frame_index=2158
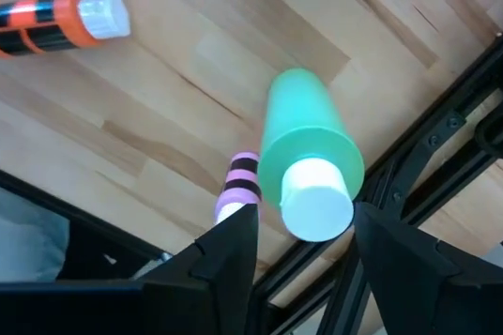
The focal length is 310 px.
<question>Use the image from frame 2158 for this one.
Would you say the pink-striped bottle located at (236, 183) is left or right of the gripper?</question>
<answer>Left</answer>
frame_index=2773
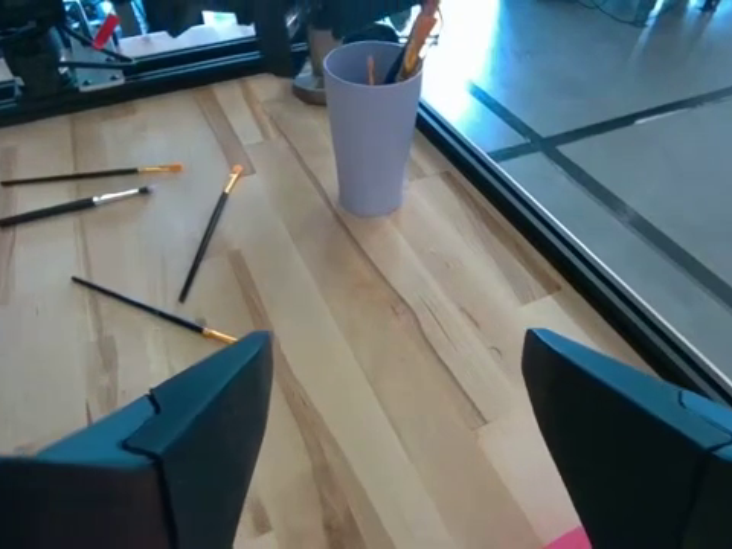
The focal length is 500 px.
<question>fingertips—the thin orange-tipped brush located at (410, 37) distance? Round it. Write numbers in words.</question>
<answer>Thirty centimetres</answer>
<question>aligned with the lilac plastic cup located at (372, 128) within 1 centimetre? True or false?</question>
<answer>False</answer>
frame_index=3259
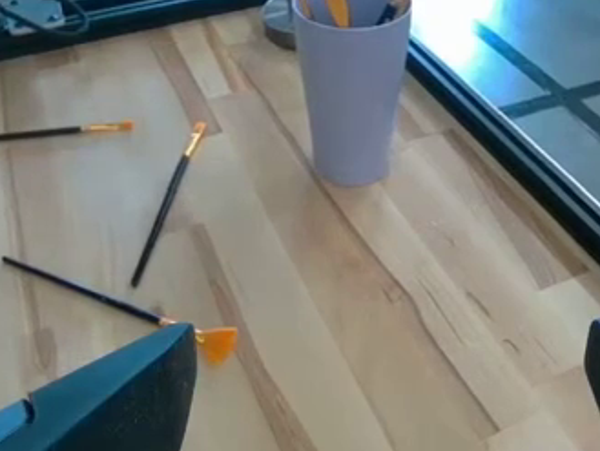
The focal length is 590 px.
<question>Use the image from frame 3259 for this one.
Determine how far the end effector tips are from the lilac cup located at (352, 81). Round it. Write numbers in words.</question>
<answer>Twenty-nine centimetres</answer>
